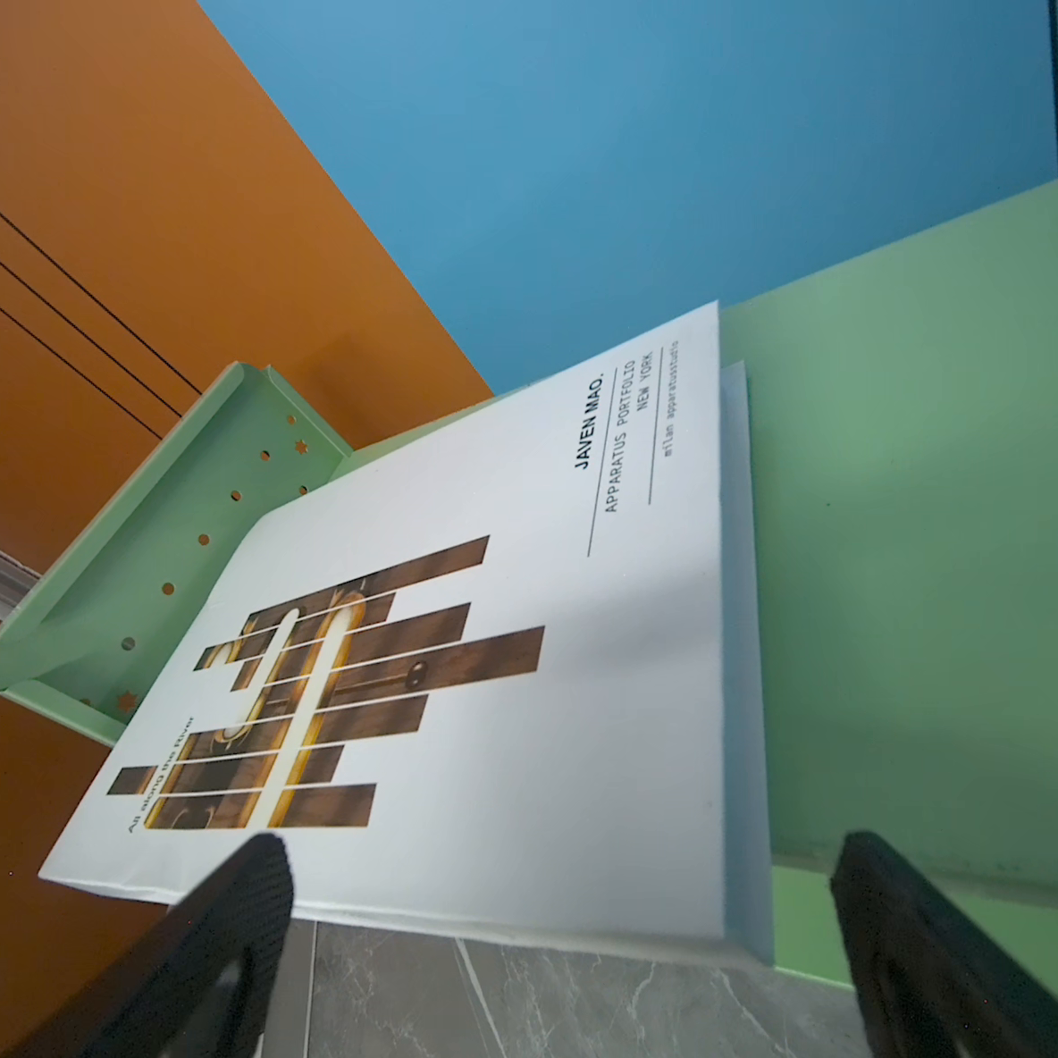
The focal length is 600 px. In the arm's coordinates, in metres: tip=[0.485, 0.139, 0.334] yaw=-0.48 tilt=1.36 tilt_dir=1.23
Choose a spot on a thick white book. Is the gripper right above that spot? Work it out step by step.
Thick white book: pixel (457, 686)
Going straight down, the gripper lands at: (608, 900)
Offset right in the picture ~ -0.040 m
Offset up in the picture ~ 0.056 m
Picture right, in the arm's axes = (cos(yaw), sin(yaw)) = (cos(-0.48), sin(-0.48)) = (0.887, -0.462)
Picture up, in the arm's axes = (-sin(yaw), cos(yaw)) = (0.462, 0.887)
Move = offset right * picture right + offset up * picture up = -0.040 * (0.887, -0.462) + 0.056 * (0.462, 0.887) = (-0.010, 0.068) m
Target = tip + move = (0.485, 0.139) + (-0.010, 0.068) = (0.475, 0.207) m
Distance to move = sqrt((-0.010)**2 + 0.068**2) = 0.069 m
Lined up (within 0.02 m)? 0.069 >= 0.02, so no
